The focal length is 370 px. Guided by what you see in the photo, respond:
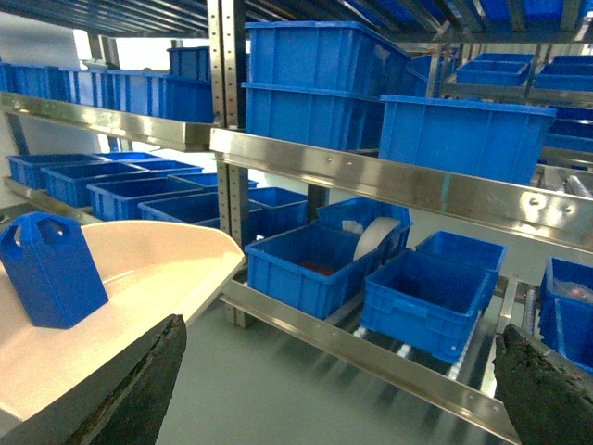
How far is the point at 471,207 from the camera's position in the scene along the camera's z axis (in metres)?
0.81

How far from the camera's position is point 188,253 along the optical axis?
37.8cm

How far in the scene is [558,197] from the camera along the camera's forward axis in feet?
2.33

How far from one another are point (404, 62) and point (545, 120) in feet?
2.13

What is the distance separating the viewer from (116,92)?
146.7cm

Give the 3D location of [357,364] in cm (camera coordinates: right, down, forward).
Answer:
(16.7, 41.8, 114.1)

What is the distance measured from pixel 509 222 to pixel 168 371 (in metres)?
0.83

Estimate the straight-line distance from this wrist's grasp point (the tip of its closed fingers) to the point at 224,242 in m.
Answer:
0.29

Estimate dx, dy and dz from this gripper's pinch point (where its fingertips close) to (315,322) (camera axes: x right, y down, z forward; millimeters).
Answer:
(31, 276, 1093)

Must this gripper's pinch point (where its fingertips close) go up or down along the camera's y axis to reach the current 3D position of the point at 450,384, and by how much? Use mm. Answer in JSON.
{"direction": "down", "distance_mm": 387}

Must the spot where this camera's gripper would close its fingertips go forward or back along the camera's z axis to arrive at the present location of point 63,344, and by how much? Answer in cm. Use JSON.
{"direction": "forward", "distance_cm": 17.9}

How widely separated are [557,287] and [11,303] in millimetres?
1667

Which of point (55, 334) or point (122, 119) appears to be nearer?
point (55, 334)

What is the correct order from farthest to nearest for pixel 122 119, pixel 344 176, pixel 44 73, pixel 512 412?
pixel 44 73
pixel 122 119
pixel 344 176
pixel 512 412

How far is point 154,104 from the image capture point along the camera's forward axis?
1333mm

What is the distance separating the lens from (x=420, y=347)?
1109 millimetres

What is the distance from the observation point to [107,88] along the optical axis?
4.919 feet

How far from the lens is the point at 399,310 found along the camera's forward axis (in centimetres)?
113.0

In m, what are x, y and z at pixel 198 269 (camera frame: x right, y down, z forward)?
(-0.104, 0.039, 0.367)

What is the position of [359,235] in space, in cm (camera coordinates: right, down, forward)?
(24.0, 2.7, 159.1)

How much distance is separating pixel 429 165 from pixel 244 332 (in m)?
1.17

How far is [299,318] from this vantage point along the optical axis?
123.1cm

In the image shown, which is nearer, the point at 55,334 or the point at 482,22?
the point at 55,334

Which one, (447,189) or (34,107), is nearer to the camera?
(447,189)

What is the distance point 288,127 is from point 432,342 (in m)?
0.76

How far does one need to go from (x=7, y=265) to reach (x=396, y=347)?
3.599 feet

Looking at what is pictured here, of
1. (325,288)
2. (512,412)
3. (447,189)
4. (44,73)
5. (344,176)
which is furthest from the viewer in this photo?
(44,73)
